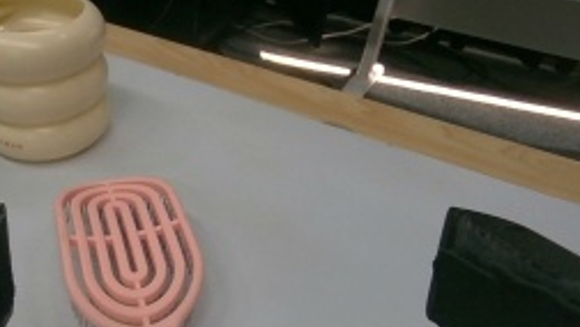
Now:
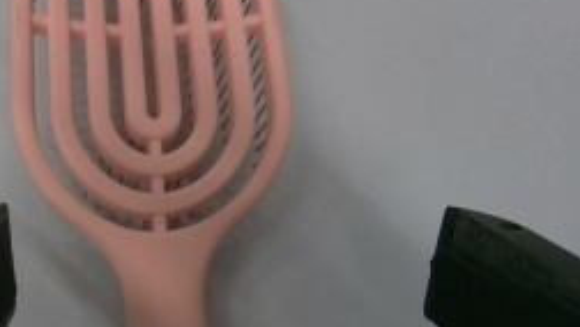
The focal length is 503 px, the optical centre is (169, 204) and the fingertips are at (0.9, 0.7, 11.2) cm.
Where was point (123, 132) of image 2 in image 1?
[119, 283]
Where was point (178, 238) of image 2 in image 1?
out of view
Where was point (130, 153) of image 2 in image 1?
[124, 289]
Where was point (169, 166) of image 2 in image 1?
[146, 293]
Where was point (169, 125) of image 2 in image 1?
[143, 274]
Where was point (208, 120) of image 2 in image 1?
[161, 268]
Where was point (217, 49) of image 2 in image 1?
[161, 238]
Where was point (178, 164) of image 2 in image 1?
[150, 291]
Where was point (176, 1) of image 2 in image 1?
[137, 222]
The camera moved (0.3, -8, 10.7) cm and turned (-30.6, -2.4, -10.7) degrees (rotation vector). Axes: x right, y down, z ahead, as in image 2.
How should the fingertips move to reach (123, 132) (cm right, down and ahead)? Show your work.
In image 1: (119, 283)
Lens distortion: small
With the camera's turn undone = (119, 283) rotated by (30.6, 2.4, 10.7) degrees = (150, -4)
Shift in y = -4 − 132 = -136 px
Pixels from centre = -4 − 204 = -208 px
Depth = (focal length × move down − pixels from centre × move ahead) ÷ shift = (503 × (-8) − (-208) × 10.7) ÷ (-136) = (-4024 − (-2225.6)) ÷ (-136) = -1798.4 ÷ (-136) = 13.2 cm
Right of the camera = (x − centre x) × depth ÷ focal length = (123 − 169) × 13.2 ÷ 503 = -1.2 cm
Down from the camera = (y − centre y) × depth ÷ focal length = (132 − 204) × 13.2 ÷ 503 = -1.9 cm
From the fingertips = (right, down, depth) − fingertips = (-1.2, -1.9, 13.2) − (0.9, 0.7, 11.2) = (-2.1, -2.6, 2.0) cm
Between the fingers? no
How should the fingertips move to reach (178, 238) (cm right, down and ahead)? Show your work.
In image 1: out of view, so can't triangulate
Depth by eye ≈ 12.7 cm
Right of the camera = (x − centre x) × depth ÷ focal length = (178 − 169) × 12.7 ÷ 503 = 0.2 cm
Down from the camera = (y − centre y) × depth ÷ focal length = (238 − 204) × 12.7 ÷ 503 = 0.9 cm
From the fingertips = (right, down, depth) − fingertips = (0.2, 0.9, 12.7) − (0.9, 0.7, 11.2) = (-0.7, 0.2, 1.5) cm
Between the fingers? maybe
